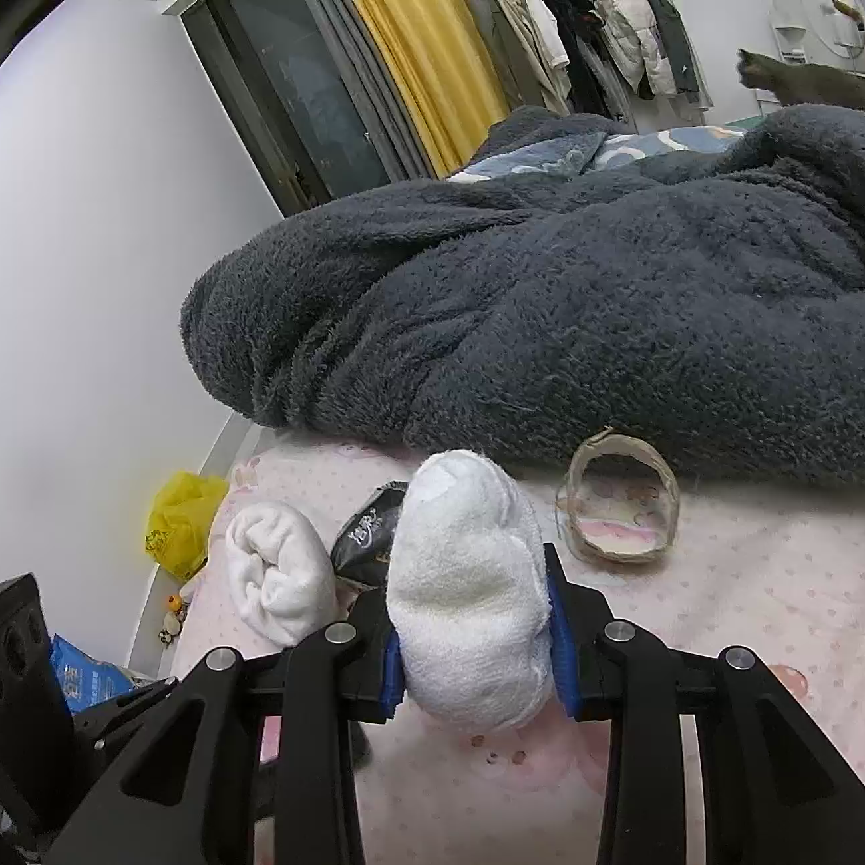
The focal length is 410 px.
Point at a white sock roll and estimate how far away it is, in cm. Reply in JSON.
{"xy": [467, 575], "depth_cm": 8.1}
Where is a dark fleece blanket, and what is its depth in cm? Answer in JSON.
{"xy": [792, 305], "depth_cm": 12.5}
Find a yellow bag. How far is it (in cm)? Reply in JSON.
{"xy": [186, 506], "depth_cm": 90.9}
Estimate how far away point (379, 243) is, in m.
0.233
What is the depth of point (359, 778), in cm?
11.4
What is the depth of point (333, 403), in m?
0.241
